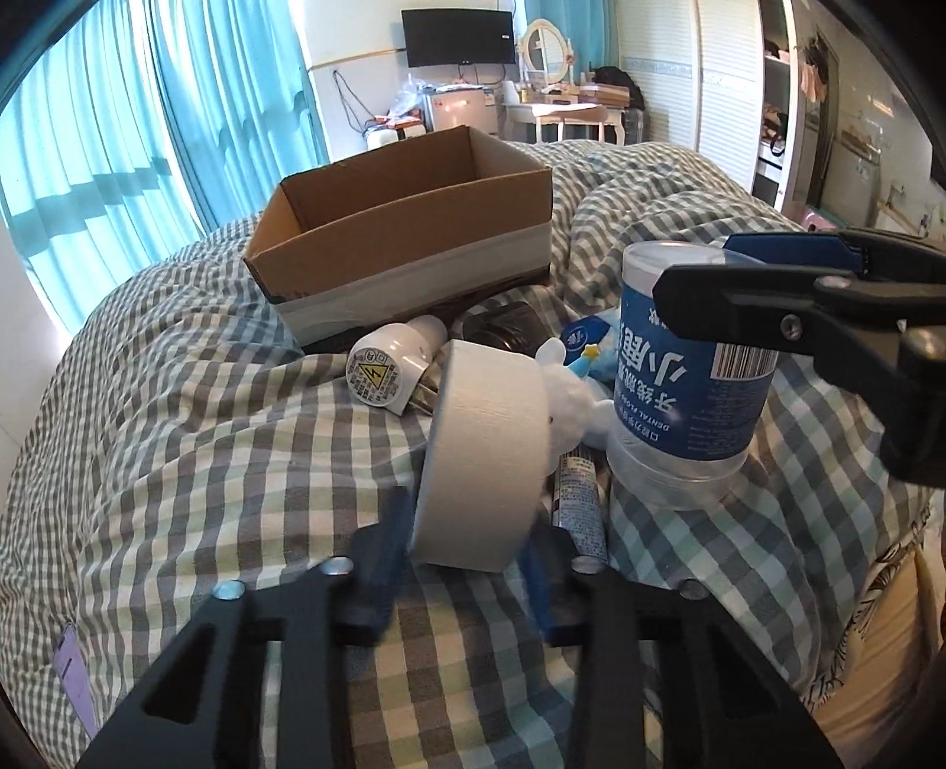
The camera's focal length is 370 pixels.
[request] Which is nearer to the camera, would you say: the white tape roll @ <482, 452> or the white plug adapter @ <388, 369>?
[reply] The white tape roll is closer to the camera.
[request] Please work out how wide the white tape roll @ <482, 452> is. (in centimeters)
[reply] Close to 3.2 cm.
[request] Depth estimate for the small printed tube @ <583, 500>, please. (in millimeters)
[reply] It's about 168 mm away.
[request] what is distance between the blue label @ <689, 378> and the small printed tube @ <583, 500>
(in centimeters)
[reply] Approximately 9.7 cm.
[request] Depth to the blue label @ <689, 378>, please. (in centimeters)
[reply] It's 8.8 cm away.
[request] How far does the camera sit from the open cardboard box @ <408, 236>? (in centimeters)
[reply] It's roughly 22.0 cm from the lens.
